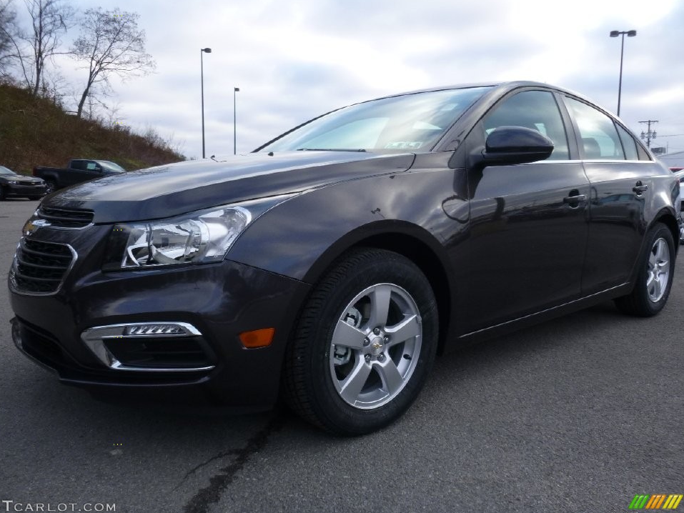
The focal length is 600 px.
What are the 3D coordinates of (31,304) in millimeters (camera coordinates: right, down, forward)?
(-1171, 182, 2238)

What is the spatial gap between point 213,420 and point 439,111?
1.89 m

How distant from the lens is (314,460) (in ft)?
7.21

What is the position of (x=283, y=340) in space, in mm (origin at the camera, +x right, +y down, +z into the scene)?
(-207, 297, 2105)

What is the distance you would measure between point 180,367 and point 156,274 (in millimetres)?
326

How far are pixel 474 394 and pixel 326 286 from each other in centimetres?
110

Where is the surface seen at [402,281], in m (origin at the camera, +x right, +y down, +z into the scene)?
(0.25, 0.10, 2.44)

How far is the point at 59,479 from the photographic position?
204cm

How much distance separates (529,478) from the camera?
2.09 metres

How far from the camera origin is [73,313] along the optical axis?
205 cm

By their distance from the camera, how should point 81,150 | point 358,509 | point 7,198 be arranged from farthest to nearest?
point 81,150 → point 7,198 → point 358,509

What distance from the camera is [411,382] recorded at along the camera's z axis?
2.54 m

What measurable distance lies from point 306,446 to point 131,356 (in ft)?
2.46

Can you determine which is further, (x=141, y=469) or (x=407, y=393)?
(x=407, y=393)

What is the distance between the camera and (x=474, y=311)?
2786 mm

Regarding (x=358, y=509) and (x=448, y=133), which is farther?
(x=448, y=133)

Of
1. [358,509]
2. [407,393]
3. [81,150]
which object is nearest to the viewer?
[358,509]

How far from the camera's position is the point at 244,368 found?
2061 millimetres

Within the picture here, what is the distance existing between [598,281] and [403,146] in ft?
5.40

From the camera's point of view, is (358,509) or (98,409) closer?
(358,509)

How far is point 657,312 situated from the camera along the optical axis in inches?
175

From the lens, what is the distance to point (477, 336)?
2857 millimetres

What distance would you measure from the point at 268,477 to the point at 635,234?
3000 millimetres
